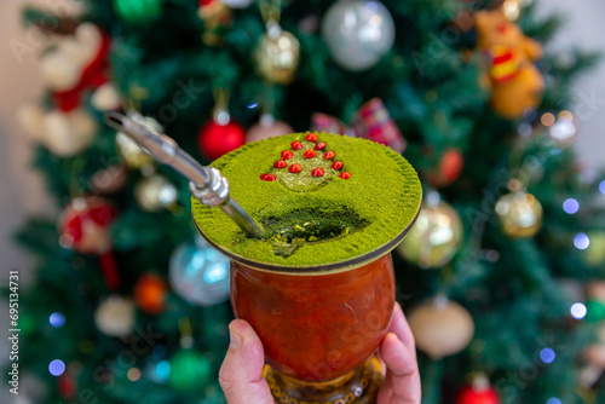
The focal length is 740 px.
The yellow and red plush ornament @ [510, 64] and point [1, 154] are 0.757 meters apart.
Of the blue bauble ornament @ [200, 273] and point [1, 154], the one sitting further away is point [1, 154].
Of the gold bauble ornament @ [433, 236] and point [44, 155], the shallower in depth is the gold bauble ornament @ [433, 236].
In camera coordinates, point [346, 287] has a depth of 0.538 meters.
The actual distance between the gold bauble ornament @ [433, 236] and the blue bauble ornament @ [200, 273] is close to 0.245 meters.
